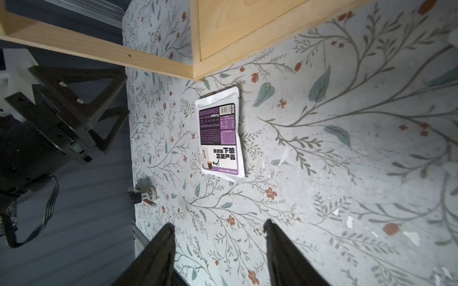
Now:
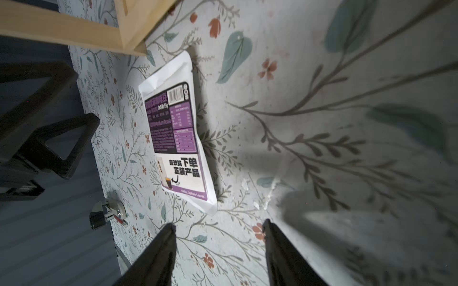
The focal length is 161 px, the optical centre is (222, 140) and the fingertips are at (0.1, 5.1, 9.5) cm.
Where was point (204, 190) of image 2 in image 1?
[237, 168]
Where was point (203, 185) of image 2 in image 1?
[237, 164]
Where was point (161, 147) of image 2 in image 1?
[208, 141]
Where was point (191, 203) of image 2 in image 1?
[225, 178]
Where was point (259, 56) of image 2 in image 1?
[278, 96]
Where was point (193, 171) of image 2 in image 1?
[231, 156]
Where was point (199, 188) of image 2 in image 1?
[233, 167]
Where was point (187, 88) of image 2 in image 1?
[234, 106]
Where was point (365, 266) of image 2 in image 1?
[322, 201]
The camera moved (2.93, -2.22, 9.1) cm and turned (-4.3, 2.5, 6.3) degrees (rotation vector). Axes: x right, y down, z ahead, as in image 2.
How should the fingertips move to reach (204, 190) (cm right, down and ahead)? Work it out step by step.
Match in image 1: (237, 168)
Lens distortion: small
With the camera's turn undone = (237, 168) rotated by (4.3, -2.5, -6.3) degrees = (232, 154)
Disparity in y = 154 - 190 = -36 px
Pixels from centre = 154 - 140 = 14 px
Depth = (focal length * move down - pixels from centre * move ahead) / disparity = (161 * (-2.22) - 14 * 9.1) / (-36) = (-357.42 - 127.4) / (-36) = -484.82 / (-36) = 13.5 cm
Right of the camera ~ -1.4 cm
Down from the camera ~ 3.9 cm
Offset = (right, down, depth) - fingertips = (-1.4, 3.9, 13.5) - (0.1, 5.1, 9.5) = (-1.5, -1.2, 4.0) cm
If I closed now, would that point be between the fingertips? no
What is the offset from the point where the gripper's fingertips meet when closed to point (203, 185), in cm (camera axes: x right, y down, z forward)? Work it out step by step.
Match in image 1: (237, 164)
Lens distortion: small
With the camera's turn undone = (237, 164) rotated by (4.3, -2.5, -6.3) degrees = (232, 150)
Disparity in y = 150 - 185 = -35 px
Pixels from centre = 150 - 140 = 10 px
Depth = (focal length * move down - pixels from centre * move ahead) / disparity = (161 * (-2.22) - 10 * 9.1) / (-35) = (-357.42 - 91) / (-35) = -448.42 / (-35) = 12.8 cm
Right of the camera ~ -1.5 cm
Down from the camera ~ 3.3 cm
Offset = (right, down, depth) - fingertips = (-1.5, 3.3, 12.8) - (0.1, 5.1, 9.5) = (-1.6, -1.8, 3.3) cm
If I closed now, would that point be between the fingertips? no
